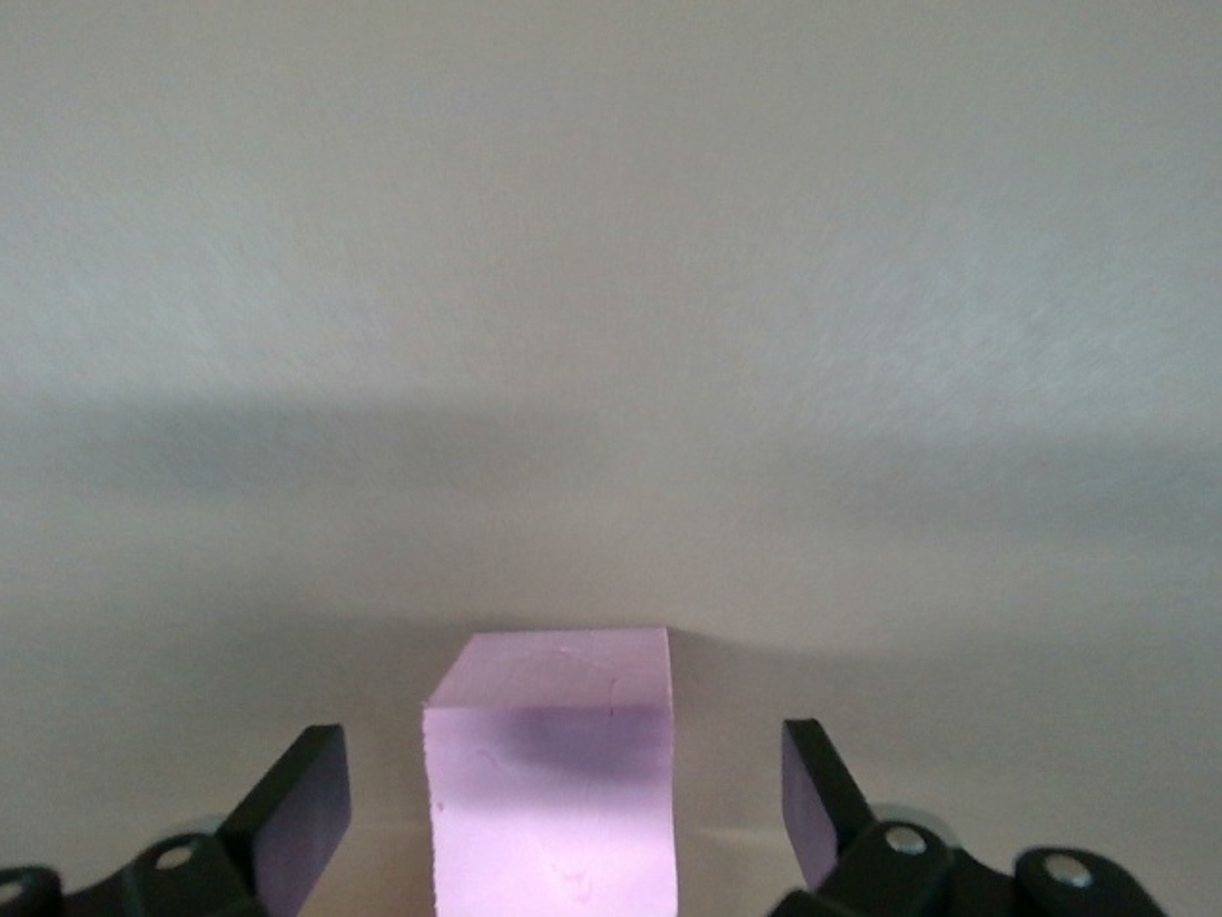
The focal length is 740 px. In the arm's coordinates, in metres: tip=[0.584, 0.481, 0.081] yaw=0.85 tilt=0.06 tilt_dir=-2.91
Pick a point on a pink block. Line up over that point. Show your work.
Pink block: at (556, 791)
Spot straight below the gripper: (575, 694)
Offset right in the picture ≈ -0.004 m
Offset up in the picture ≈ -0.022 m
Picture right, in the arm's axes = (cos(yaw), sin(yaw)) = (cos(0.85), sin(0.85)) = (0.660, 0.751)
Picture up, in the arm's axes = (-sin(yaw), cos(yaw)) = (-0.751, 0.660)
Move = offset right × picture right + offset up × picture up = -0.004 × (0.660, 0.751) + (-0.022) × (-0.751, 0.660) = (0.014, -0.018) m
Goal = tip + move = (0.584, 0.481) + (0.014, -0.018) = (0.598, 0.463) m
Length of the move = √(0.014² + (-0.018)²) = 0.023 m
Lined up already (within 0.02 m)? 0.023 ≥ 0.02, so no
